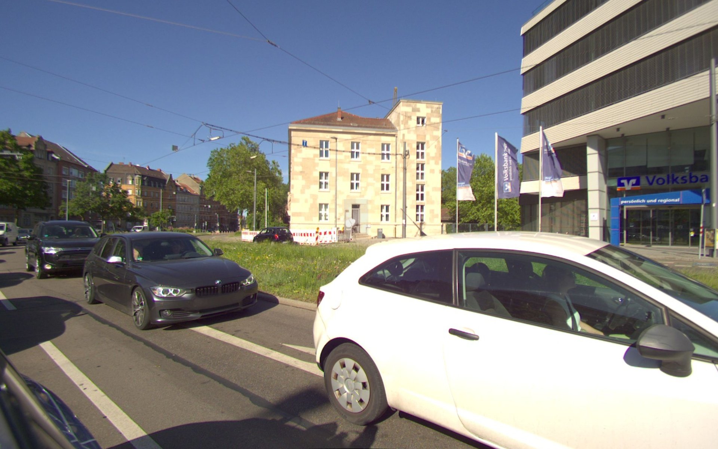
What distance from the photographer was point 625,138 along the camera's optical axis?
28920mm

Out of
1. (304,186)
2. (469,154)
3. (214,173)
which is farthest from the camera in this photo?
(214,173)

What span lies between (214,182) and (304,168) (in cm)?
2640

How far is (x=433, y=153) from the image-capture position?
43.0m

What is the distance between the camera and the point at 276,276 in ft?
32.4

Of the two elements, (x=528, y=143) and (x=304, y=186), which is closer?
(x=528, y=143)

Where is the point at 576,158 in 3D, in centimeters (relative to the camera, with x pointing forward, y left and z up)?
(3141, -1875, 530)

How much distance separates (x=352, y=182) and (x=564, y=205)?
2150 centimetres

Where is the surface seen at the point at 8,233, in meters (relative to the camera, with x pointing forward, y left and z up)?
(30.66, 28.40, -0.80)

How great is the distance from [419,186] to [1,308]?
128 feet

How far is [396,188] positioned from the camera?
43.6 meters

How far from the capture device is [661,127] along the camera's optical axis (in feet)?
86.1

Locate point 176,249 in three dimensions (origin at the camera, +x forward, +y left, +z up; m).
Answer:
(7.45, 3.53, -0.50)

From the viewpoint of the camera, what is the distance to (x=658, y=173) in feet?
89.4

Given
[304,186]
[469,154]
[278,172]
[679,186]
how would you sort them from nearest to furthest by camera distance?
[469,154] → [679,186] → [304,186] → [278,172]

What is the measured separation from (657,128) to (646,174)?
3295mm

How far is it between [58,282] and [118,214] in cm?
7585

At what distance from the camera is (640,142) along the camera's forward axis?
28278 mm

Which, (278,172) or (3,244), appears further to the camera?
(278,172)

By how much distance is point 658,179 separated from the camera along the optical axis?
2720 centimetres

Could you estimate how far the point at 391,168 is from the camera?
43.6 meters

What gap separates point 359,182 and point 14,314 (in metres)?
37.7

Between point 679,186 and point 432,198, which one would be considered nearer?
point 679,186
